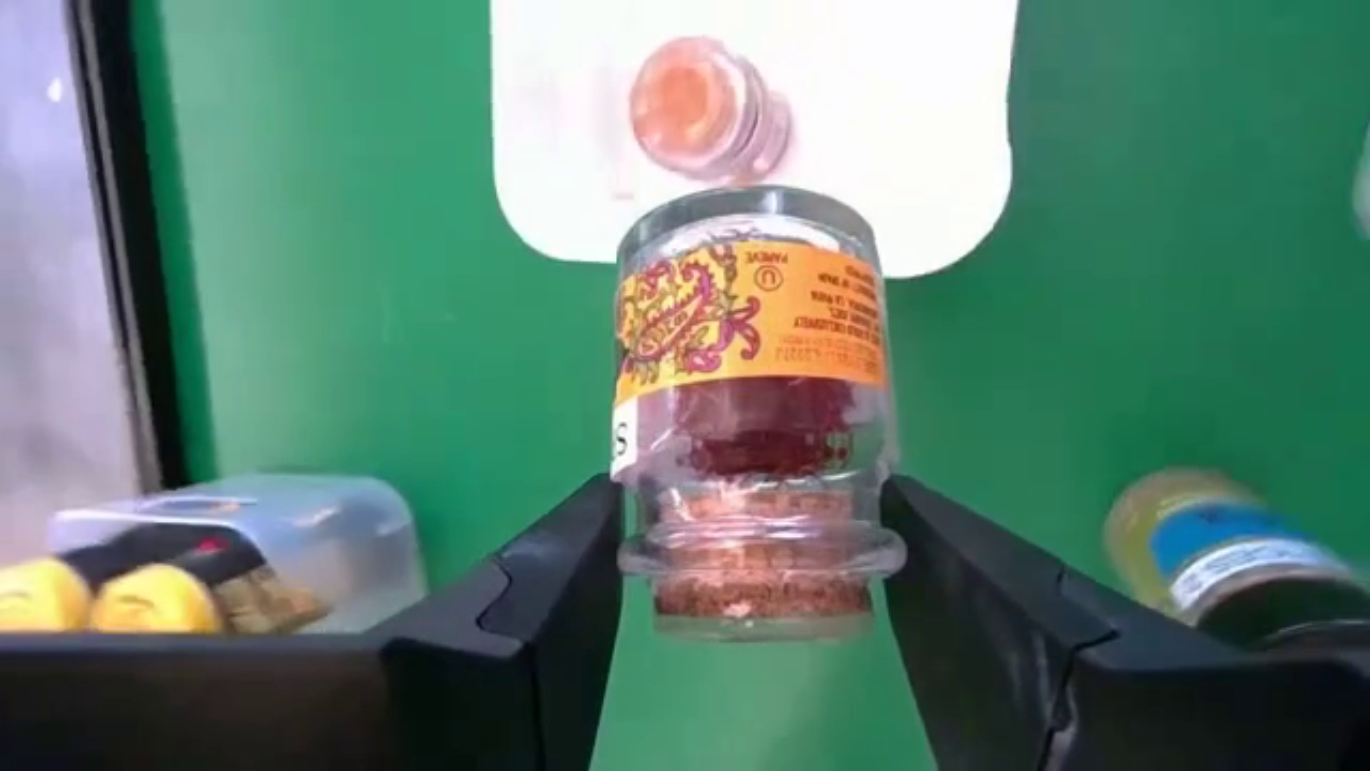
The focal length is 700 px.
The estimated length of the spice jar near (754, 405) is 6.2 centimetres.
The z-distance from the camera to the spice jar near (754, 405) is 9.1 centimetres.
Edge to edge, the spice jar near (754, 405) spans 4.0 centimetres.
